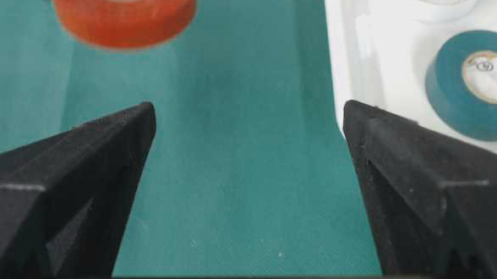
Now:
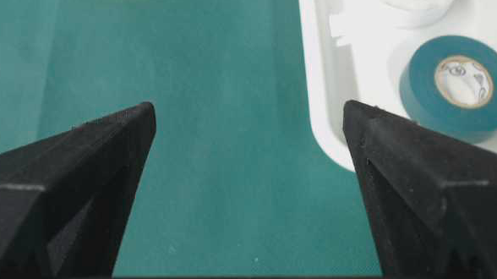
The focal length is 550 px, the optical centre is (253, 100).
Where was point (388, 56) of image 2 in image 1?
[414, 50]
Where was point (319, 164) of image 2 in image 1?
[343, 159]
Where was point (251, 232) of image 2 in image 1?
[274, 227]
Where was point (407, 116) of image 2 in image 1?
[434, 111]
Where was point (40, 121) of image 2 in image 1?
[63, 113]
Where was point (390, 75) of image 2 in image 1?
[416, 70]
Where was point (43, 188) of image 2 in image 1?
on the gripper
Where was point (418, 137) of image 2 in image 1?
on the gripper
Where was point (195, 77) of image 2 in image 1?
[218, 71]
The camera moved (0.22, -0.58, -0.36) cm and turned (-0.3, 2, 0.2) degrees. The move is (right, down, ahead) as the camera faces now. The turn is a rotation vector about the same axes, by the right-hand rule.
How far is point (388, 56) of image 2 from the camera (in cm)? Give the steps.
Match in image 1: (414, 50)
Lens distortion: small
Without the rotation = (414, 50) rotated by (0.3, -2, -0.2) degrees = (393, 47)
Disparity in y = 47 - 56 = -9 px, too small to triangulate
Depth ~ 37.3 cm
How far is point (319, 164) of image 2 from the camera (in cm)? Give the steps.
Match in image 1: (343, 159)
Lens distortion: small
Without the rotation = (343, 159) rotated by (0.3, -2, -0.2) degrees = (324, 156)
Disparity in y = 156 - 164 = -8 px, too small to triangulate
Depth ~ 32.8 cm
